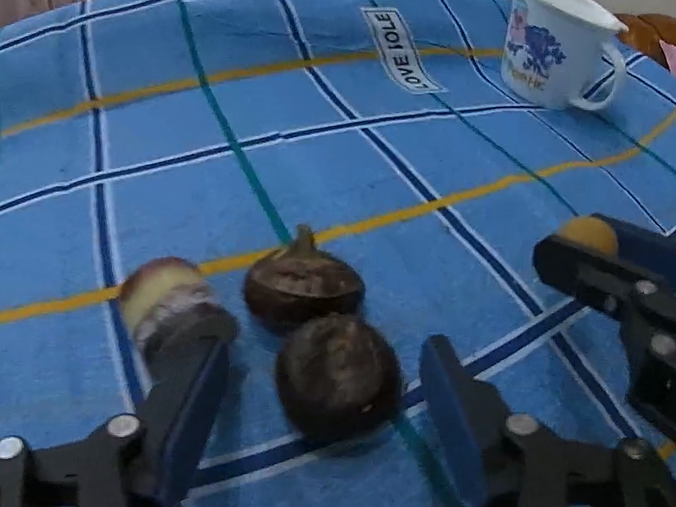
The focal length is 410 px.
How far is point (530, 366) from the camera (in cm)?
13.9
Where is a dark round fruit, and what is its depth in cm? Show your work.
Location: (336, 375)
Opposite edges: (278, 397), (397, 358)
Apparent size = √((397 − 278)² + (397 − 358)²) = 125 px
Physical size ≈ 3.8 cm
Distance from the camera = focal length × physical size ÷ apparent size = 410 × 3.8 ÷ 125 = 12.5 cm
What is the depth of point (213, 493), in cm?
10.5
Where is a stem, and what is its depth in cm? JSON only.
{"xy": [305, 240], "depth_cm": 14.5}
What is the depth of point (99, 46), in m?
0.24
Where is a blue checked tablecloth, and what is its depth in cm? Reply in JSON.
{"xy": [200, 155], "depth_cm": 21.4}
